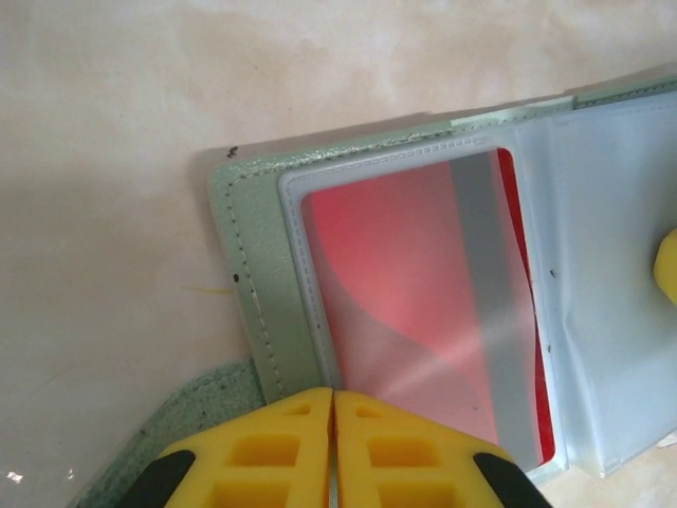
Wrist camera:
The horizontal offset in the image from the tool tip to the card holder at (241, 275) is 2.0 centimetres to the left.
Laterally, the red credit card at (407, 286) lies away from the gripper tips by 1.7 centimetres to the right.
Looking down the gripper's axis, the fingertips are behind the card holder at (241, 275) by 0.9 centimetres.
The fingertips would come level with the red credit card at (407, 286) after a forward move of 1.6 centimetres.
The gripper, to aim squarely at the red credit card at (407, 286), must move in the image up.
